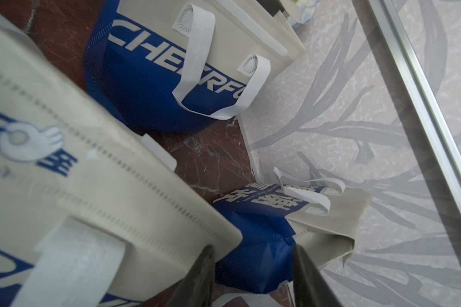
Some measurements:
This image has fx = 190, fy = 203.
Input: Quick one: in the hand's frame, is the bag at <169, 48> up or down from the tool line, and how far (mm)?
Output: up by 78
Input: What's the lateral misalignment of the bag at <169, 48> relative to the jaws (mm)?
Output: left by 93
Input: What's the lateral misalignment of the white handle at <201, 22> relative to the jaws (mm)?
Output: left by 50
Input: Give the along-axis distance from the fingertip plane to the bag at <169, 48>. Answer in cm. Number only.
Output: 17.1
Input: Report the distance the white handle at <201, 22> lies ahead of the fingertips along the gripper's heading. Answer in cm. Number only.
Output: 15.2
